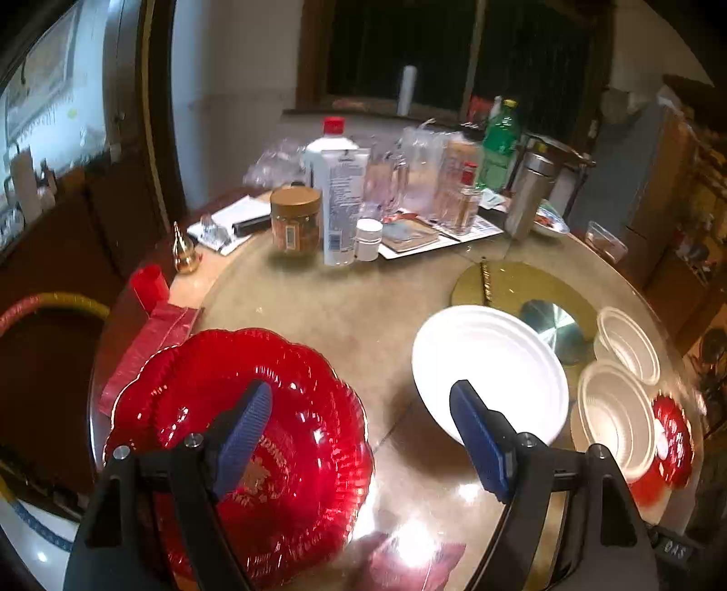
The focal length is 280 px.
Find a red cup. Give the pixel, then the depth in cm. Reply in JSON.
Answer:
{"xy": [148, 282], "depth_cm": 31.2}

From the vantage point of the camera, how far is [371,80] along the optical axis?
1178mm

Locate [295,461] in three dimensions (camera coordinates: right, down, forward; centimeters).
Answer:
(-5.0, 11.7, 18.8)

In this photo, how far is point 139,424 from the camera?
0.16m

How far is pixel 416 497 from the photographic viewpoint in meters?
0.20

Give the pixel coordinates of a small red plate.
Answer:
(672,436)

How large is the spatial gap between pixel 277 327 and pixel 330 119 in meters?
0.29

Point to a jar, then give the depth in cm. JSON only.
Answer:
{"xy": [296, 218], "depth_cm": 34.0}

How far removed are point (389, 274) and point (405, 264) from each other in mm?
40

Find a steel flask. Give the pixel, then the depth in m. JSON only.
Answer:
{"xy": [529, 191], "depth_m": 0.456}

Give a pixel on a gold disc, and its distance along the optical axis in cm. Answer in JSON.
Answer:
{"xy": [513, 286], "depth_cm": 39.5}

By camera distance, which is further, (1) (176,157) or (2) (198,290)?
(1) (176,157)

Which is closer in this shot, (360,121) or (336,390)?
(336,390)

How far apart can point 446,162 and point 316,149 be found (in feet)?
0.77

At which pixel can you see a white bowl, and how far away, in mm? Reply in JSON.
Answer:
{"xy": [491, 368], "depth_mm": 251}

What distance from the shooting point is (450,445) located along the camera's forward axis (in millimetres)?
241

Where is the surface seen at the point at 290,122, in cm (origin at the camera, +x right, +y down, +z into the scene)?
(-38.6, -101.5, 125.6)

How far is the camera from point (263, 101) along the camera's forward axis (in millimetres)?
1154

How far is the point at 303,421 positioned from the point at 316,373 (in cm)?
4.0

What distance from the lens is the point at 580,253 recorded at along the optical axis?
583 mm

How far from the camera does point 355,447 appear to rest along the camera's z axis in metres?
0.17

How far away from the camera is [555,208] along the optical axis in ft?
3.78

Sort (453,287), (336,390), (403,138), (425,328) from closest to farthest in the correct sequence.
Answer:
1. (336,390)
2. (425,328)
3. (453,287)
4. (403,138)
